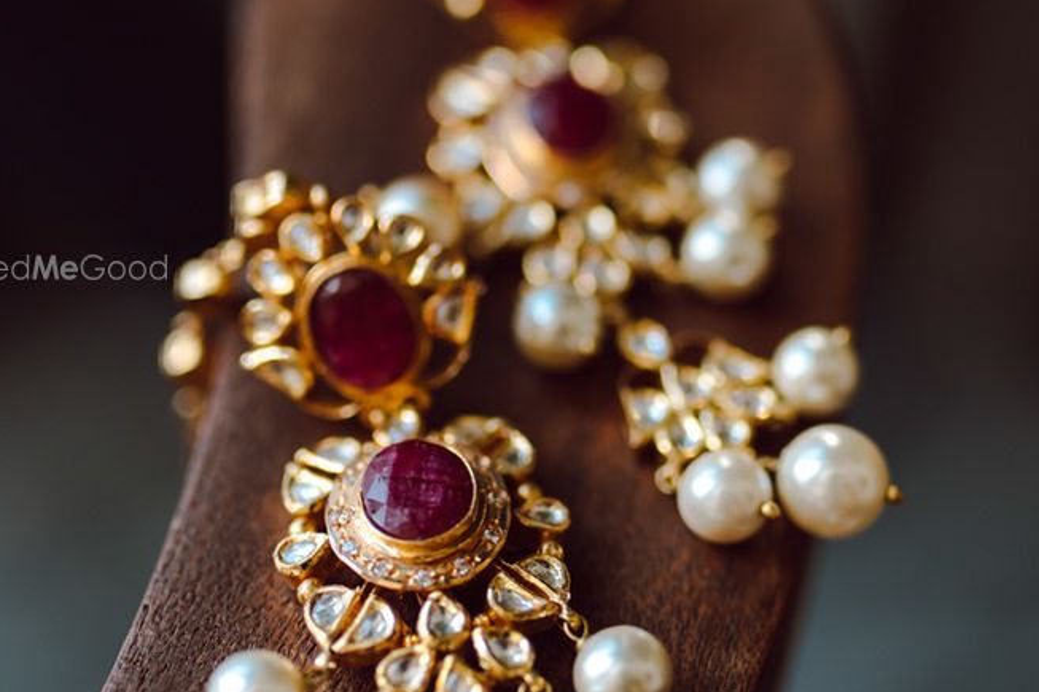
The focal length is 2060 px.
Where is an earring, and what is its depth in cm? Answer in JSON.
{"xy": [420, 630], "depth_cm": 15.3}
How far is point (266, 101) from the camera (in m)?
0.188
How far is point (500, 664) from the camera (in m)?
0.153
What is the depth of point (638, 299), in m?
0.179
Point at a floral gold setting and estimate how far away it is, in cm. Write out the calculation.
Location: (330, 296)
Endpoints: (177, 287), (476, 309)
Size in pixels = √((476 − 177)² + (309 − 287)²) = 300 px
Physical size ≈ 2.4 cm
Distance = focal length × physical size / size in pixels = 2060 × 2.4 / 300 = 16.5 cm
